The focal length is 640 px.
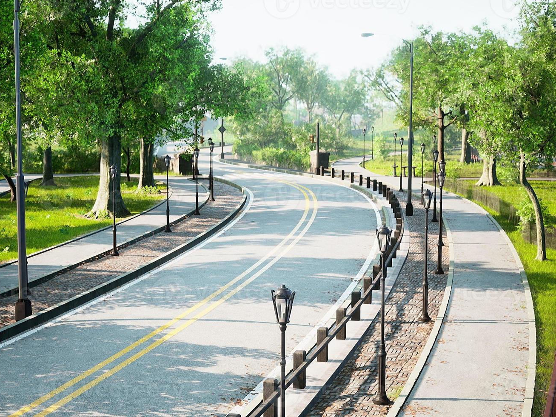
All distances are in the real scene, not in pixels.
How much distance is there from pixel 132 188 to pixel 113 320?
28.0 metres

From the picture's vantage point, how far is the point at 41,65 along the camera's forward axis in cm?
2507

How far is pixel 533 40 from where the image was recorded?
1115 inches

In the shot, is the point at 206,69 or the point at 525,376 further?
the point at 206,69

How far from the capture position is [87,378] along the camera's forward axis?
37.5 feet

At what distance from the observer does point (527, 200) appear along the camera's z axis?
90.0 ft

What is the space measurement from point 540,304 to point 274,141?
211 ft

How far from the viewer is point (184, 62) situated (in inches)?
1154

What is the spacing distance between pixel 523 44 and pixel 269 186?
19025 mm

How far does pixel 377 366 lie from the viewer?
12.8 metres

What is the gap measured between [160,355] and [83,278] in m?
6.72

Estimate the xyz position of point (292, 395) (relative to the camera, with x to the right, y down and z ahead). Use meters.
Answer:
(0.26, 3.22, 11.11)

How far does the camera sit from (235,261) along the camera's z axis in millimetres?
20824

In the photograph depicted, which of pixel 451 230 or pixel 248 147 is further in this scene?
pixel 248 147

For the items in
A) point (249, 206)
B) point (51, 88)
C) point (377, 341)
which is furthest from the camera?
point (249, 206)

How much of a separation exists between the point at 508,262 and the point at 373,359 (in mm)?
9308

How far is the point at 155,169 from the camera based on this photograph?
57374mm

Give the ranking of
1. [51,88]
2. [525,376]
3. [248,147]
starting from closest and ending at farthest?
1. [525,376]
2. [51,88]
3. [248,147]

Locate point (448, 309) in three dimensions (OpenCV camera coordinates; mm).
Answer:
(4176, 2472, 15934)

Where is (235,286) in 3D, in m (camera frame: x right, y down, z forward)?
(-1.20, 2.17, 17.86)

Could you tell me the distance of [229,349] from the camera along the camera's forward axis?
13239 millimetres

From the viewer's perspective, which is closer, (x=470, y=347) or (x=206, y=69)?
(x=470, y=347)

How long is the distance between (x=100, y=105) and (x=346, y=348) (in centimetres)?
1806
